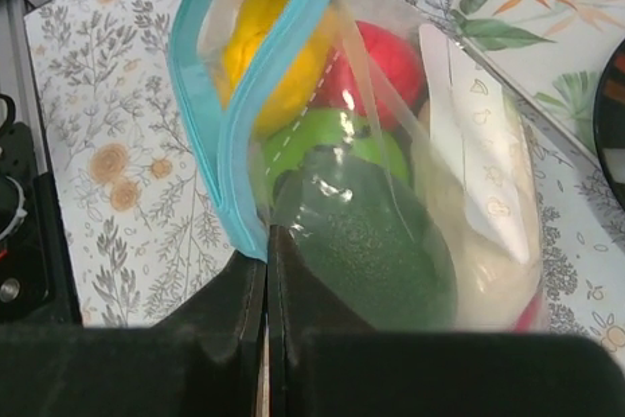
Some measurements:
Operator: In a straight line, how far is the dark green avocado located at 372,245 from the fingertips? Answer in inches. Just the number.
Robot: 1.7
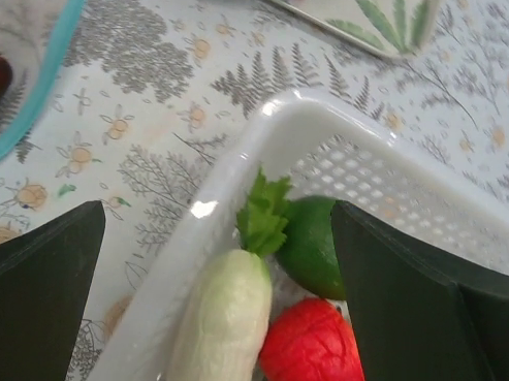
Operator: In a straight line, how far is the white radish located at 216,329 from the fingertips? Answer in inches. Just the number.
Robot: 4.7
